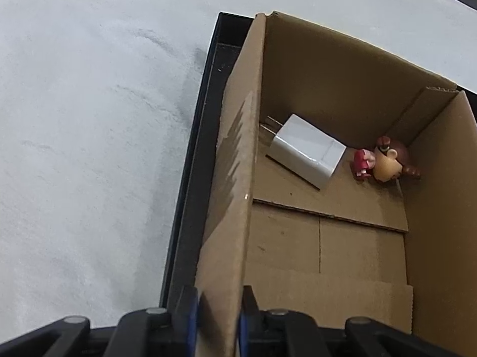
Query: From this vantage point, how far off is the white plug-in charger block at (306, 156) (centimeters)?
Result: Approx. 24.5 cm.
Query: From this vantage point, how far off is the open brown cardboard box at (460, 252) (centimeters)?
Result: Approx. 19.4 cm.
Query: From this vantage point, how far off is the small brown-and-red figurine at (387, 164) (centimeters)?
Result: Approx. 25.0 cm.
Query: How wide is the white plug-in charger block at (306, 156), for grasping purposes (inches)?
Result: Approx. 1.8 in.
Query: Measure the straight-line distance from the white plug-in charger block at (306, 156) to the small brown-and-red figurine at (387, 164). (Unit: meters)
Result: Approx. 0.063 m.
